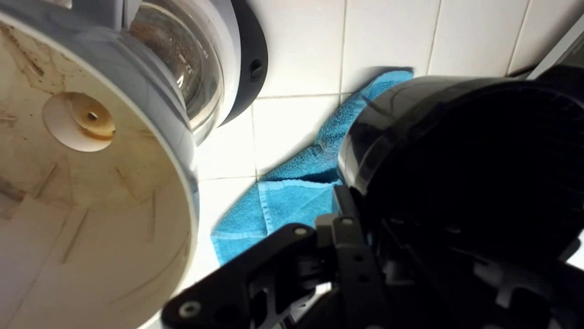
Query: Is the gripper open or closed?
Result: I can't tell for certain, because the gripper's fingertips aren't clearly visible against the dark container.
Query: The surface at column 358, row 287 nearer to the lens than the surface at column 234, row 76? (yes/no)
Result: Yes.
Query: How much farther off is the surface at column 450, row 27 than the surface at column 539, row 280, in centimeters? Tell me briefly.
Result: The gap is 29.9 cm.
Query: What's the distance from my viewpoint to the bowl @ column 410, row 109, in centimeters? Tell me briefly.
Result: Estimated at 14.5 cm.
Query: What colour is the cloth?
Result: The cloth is blue.
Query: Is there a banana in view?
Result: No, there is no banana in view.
